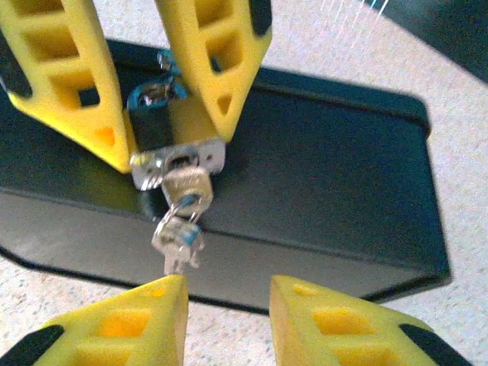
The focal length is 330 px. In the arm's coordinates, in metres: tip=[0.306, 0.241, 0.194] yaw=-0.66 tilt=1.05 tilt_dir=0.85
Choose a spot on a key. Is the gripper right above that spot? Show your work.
Key: at (186, 186)
Going straight down, the gripper lands at: (201, 350)
Gap right in the picture ≈ -0.014 m
Gap up in the picture ≈ 0.030 m
Picture right, in the arm's axes = (cos(yaw), sin(yaw)) = (cos(-0.66), sin(-0.66)) = (0.790, -0.613)
Picture up, in the arm's axes = (-sin(yaw), cos(yaw)) = (0.613, 0.790)
Move = gap right · picture right + gap up · picture up = -0.014 · (0.790, -0.613) + 0.030 · (0.613, 0.790) = (0.007, 0.032) m
Target = tip + move = (0.306, 0.241) + (0.007, 0.032) = (0.313, 0.273) m
Length of the move = √(0.007² + 0.032²) = 0.033 m
Lined up (within 0.02 m)? 0.033 ≥ 0.02, so no
